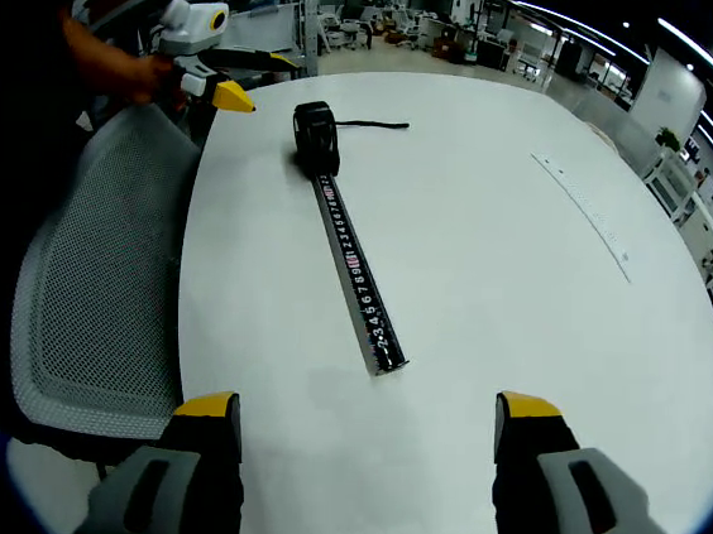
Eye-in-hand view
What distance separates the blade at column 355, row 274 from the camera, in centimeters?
approx. 23.8 centimeters
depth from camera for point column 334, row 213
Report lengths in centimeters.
approx. 28.0 centimeters
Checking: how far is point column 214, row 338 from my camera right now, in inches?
approx. 8.4 inches
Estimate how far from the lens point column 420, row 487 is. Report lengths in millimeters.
approx. 151 millimeters
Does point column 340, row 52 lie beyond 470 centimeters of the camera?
nope
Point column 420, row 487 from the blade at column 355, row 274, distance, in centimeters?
approx. 19.3 centimeters
